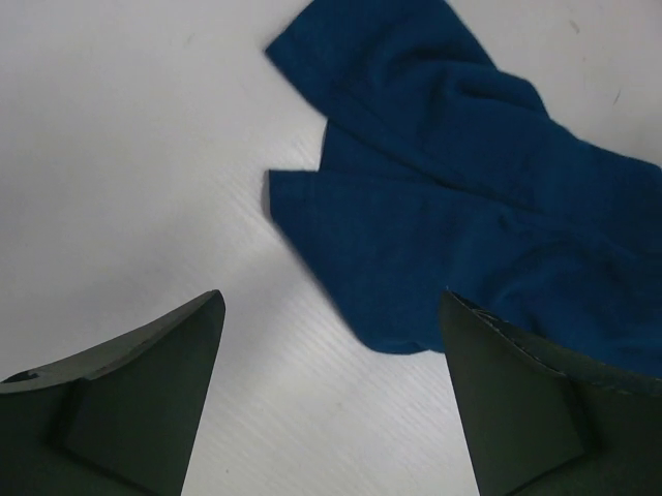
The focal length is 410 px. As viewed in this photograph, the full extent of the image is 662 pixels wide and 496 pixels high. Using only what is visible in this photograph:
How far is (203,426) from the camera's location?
0.723ft

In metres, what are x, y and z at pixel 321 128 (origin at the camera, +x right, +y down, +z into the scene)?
(-0.007, -0.070, 0.227)

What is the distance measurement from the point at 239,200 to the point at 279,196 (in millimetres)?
21

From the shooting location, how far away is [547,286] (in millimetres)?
271

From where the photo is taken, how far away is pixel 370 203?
0.782ft

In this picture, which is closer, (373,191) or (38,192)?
(38,192)

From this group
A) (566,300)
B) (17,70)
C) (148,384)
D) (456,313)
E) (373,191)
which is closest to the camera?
(148,384)

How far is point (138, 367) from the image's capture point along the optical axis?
8.7cm

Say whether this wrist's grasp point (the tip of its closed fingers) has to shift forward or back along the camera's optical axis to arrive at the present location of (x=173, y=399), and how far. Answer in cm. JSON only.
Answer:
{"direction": "back", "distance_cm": 4.3}

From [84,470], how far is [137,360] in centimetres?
2.3

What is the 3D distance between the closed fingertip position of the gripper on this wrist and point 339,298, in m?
0.085

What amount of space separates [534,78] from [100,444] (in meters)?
0.318

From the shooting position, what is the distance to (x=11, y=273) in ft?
0.593

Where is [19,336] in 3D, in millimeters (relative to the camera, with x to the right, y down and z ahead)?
(-144, 38, 184)

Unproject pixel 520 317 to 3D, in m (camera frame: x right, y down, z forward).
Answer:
(0.124, 0.042, 0.267)

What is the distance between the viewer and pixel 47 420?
0.198ft

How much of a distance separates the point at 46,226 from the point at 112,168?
3.9 cm

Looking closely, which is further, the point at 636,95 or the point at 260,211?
the point at 636,95

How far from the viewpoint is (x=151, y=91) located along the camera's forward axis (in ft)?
0.636

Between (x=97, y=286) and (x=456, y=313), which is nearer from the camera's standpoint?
(x=456, y=313)

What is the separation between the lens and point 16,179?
0.583ft

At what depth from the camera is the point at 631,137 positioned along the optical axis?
0.329 meters

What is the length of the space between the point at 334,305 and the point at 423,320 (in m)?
0.059

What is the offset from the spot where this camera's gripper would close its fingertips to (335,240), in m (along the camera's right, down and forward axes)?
(0.003, -0.025, 0.081)

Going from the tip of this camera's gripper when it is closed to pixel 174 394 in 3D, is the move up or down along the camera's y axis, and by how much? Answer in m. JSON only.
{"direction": "down", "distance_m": 0.020}

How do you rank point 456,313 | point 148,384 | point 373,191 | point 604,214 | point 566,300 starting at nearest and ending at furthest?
point 148,384 < point 456,313 < point 373,191 < point 566,300 < point 604,214

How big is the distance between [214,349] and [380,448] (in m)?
0.171
